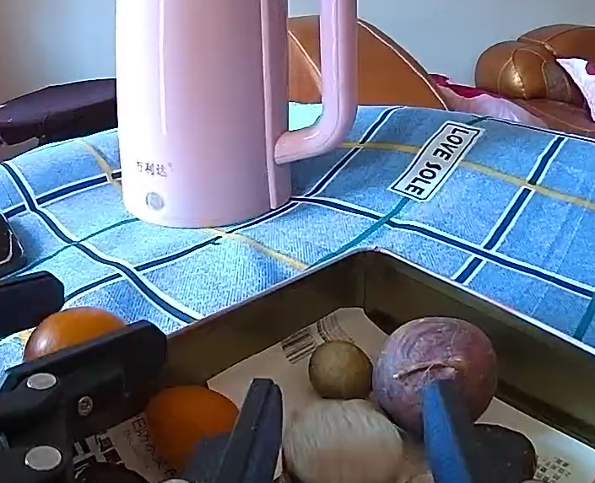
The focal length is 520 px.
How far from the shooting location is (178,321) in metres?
0.27

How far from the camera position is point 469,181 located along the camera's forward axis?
364 mm

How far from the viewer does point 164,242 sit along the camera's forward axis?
13.81 inches

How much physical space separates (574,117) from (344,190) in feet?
6.06

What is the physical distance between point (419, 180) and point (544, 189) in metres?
0.10

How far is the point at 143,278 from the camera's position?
0.30m

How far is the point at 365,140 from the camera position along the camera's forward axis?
443mm

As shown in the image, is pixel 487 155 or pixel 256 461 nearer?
pixel 256 461

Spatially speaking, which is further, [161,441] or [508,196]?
[508,196]

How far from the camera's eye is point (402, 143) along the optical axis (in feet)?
1.37

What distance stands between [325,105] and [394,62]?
87.0 cm

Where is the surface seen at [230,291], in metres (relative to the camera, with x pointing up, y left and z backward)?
(-0.028, 0.038, -0.291)

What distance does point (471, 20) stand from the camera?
2.27 metres

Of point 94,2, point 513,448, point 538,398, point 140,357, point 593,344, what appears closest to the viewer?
point 140,357

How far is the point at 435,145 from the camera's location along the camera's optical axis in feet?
1.32

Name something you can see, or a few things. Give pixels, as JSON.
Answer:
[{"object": "blurred pale fruit", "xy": [340, 451]}]

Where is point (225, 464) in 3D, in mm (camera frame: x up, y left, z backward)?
(-38, 13, -84)

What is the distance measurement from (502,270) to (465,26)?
2.35 meters
